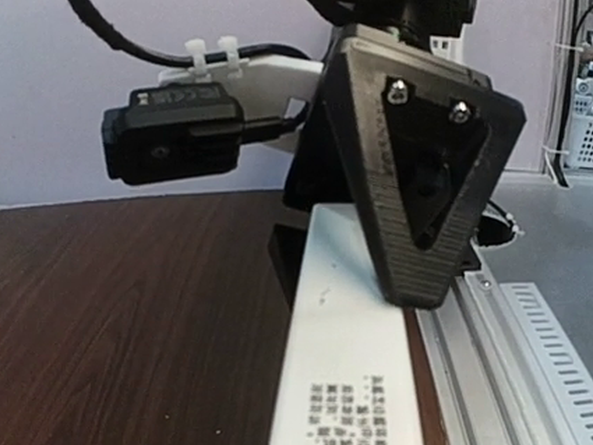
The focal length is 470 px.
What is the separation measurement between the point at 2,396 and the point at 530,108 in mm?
778

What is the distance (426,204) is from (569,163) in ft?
2.378

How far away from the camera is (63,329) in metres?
0.410

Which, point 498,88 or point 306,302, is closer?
point 306,302

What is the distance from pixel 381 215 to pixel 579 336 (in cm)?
33.1

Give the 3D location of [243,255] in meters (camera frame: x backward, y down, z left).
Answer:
(-0.516, 0.037, 0.059)

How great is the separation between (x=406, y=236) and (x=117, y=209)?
2.056ft

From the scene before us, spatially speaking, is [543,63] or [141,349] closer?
[141,349]

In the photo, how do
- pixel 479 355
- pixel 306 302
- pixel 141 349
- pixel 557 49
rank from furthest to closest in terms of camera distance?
pixel 557 49
pixel 141 349
pixel 479 355
pixel 306 302

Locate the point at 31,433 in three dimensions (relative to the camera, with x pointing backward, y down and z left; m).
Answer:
(-0.293, 0.152, 0.205)

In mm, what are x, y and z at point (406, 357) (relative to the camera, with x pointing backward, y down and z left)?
(-98, 30, -24)

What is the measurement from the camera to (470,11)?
0.856ft

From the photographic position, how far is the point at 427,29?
0.738 ft

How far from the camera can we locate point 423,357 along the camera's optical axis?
1.146ft

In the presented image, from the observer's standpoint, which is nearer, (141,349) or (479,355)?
(479,355)

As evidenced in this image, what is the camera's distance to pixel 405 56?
0.137 m

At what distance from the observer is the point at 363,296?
0.120 m

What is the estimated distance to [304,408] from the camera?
87mm

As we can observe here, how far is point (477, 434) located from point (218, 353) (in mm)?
212

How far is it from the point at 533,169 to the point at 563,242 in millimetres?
251

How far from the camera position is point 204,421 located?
1.000ft

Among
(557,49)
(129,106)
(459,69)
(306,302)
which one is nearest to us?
(306,302)

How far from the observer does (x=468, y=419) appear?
28.8 centimetres
